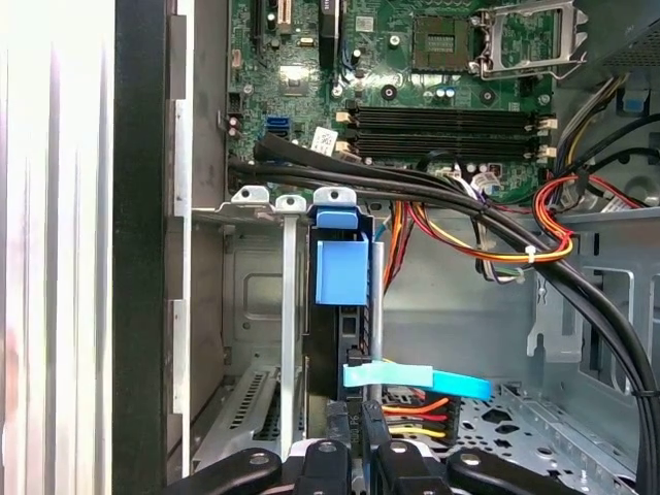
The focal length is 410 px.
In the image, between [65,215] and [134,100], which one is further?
[65,215]

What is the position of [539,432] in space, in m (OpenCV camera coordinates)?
(0.133, 0.115, 0.256)

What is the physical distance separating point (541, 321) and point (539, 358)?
65 millimetres

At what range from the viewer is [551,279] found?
23.5cm

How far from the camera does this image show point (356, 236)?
7.01 inches

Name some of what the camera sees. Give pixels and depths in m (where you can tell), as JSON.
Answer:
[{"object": "light-blue data cable", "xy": [413, 381]}, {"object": "metal drive cage", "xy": [290, 320], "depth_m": 0.171}, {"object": "disk", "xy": [340, 310], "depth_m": 0.174}]

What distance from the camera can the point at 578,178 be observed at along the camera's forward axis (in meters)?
0.271

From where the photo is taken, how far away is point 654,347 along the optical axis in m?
0.211

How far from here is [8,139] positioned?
1.048ft

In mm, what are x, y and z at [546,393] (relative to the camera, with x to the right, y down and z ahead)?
(166, 109, 311)

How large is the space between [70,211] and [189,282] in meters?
0.227

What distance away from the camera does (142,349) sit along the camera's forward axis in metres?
0.151

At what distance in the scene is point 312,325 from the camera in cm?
17.3

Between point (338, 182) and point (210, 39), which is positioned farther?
point (210, 39)

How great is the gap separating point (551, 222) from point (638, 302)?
0.068m

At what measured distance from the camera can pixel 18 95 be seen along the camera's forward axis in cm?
31.9

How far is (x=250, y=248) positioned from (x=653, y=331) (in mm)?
262

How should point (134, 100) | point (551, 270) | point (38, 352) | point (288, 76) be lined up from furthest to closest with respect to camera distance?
point (38, 352), point (288, 76), point (551, 270), point (134, 100)
